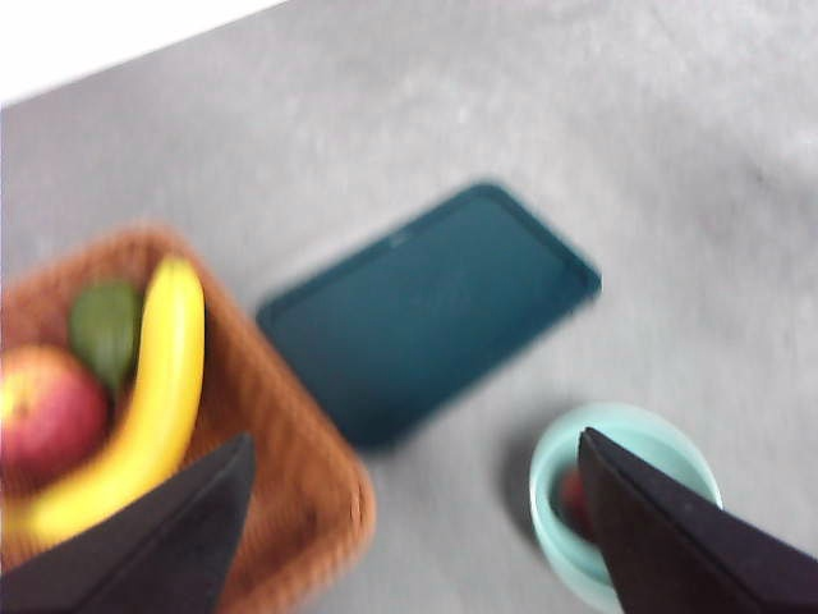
<question>If the image were displayed upside down on a monitor, which of the green fruit at pixel (106,312) or the red apple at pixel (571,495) would a viewer see further up the screen?</question>
<answer>The red apple.</answer>
<question>Which way should the wrist camera pan, left or right, to push the banana out of the image soonest?</question>
<answer>Right.</answer>
<question>If the bowl at pixel (637,429) were shoved to the right across the picture, would it head toward the edge or the middle?</question>
<answer>The edge.</answer>
<question>If the aim is to nudge the red apple so it ends up further from the green fruit at pixel (106,312), should the gripper contact the red apple on its right or left side from the camera's perspective?</question>
<answer>Left.</answer>
<question>Reading the camera's view from left to right, is the gripper reached after the red apple?</question>
<answer>No.</answer>
